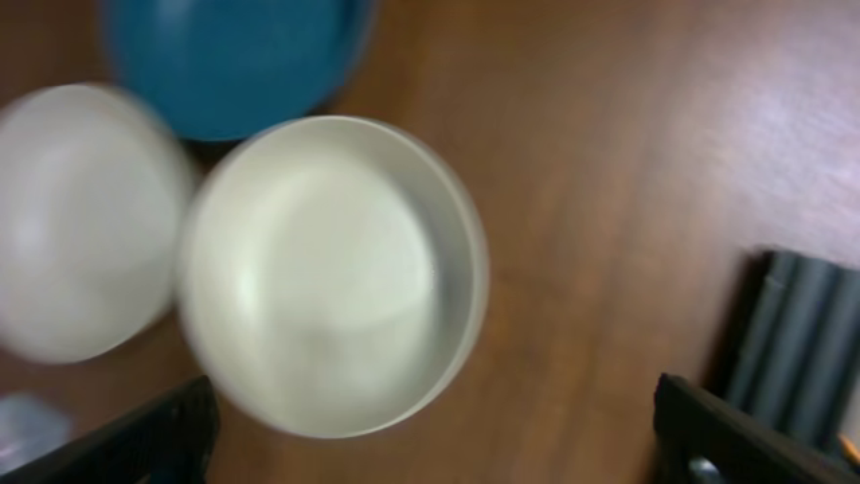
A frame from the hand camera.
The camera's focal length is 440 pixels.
1. How far is the bowl @ (332,270) from the end effector fingertips? Measure in m. A rough figure will do.
0.23
